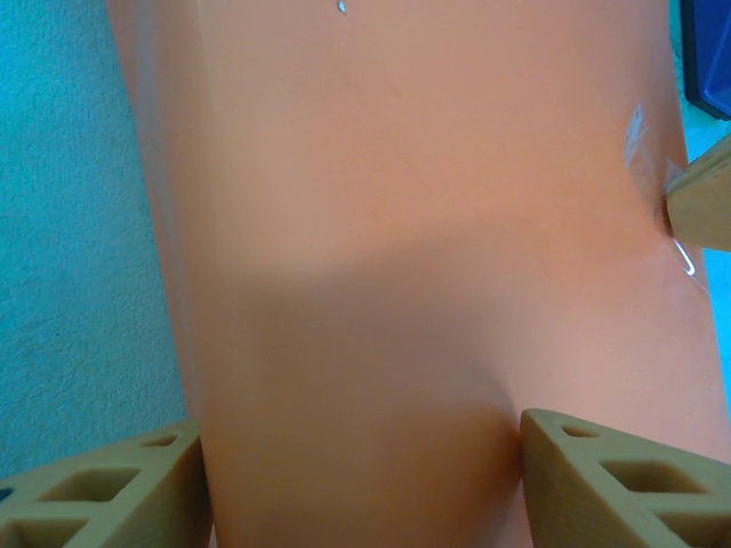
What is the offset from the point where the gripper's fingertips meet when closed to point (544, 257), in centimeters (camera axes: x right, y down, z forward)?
(4.2, -3.7, 0.9)

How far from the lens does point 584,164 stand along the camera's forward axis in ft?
0.369

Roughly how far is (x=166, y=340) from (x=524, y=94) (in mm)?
109

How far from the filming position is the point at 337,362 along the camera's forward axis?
75mm

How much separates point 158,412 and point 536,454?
0.303 ft

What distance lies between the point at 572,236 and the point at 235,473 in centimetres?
9.1

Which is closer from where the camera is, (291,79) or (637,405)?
(291,79)

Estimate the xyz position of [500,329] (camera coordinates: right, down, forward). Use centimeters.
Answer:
(2.9, 1.2, 9.3)

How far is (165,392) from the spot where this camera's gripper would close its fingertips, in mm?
58

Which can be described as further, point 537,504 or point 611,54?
point 611,54

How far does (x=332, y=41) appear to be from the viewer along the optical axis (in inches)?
3.08

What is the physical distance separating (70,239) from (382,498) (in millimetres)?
94

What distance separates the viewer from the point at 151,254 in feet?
0.387

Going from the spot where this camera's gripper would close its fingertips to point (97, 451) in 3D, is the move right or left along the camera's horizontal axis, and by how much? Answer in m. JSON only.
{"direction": "left", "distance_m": 0.046}

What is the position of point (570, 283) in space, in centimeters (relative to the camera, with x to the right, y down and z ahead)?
(5.0, 0.3, 10.6)

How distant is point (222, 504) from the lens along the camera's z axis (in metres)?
0.072

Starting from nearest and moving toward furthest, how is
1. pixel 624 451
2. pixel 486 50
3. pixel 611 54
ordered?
pixel 624 451
pixel 486 50
pixel 611 54

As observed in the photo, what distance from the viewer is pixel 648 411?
11.7 cm

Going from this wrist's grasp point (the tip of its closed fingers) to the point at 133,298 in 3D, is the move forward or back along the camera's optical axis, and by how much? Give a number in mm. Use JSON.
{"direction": "forward", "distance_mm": 21}

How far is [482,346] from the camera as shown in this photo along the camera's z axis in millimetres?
90

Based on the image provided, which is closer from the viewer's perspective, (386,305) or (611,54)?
(386,305)

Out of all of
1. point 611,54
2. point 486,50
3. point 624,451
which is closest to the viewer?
point 624,451

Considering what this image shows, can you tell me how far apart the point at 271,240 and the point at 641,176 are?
4.32 inches

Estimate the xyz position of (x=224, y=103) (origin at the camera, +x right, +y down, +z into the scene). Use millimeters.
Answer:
(-22, -27, 71)

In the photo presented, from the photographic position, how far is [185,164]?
7.2 cm

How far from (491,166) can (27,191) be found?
0.108 m

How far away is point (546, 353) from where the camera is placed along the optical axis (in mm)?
99
